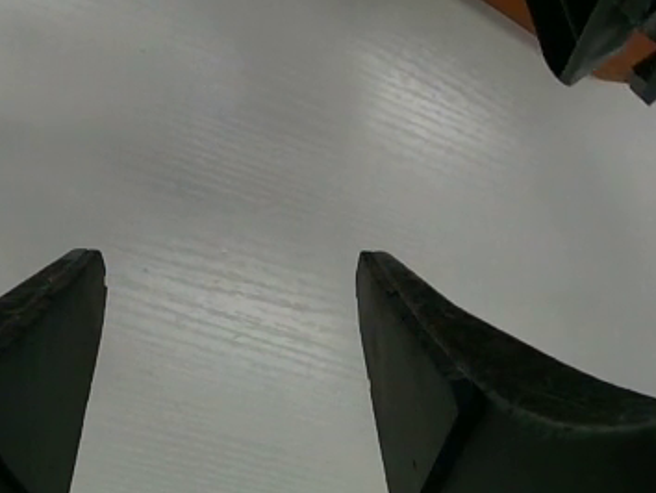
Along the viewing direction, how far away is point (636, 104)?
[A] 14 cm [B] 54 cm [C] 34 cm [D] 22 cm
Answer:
[C] 34 cm
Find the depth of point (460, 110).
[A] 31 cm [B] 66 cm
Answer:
[A] 31 cm
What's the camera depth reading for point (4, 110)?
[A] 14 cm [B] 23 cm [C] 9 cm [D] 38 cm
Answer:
[B] 23 cm
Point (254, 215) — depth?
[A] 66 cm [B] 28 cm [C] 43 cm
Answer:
[B] 28 cm
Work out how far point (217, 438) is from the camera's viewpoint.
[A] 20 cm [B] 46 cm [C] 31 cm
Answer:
[C] 31 cm
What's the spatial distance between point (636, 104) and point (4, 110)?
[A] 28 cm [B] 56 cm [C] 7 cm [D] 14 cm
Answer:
[A] 28 cm
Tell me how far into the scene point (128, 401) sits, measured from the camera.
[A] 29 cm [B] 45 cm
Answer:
[A] 29 cm
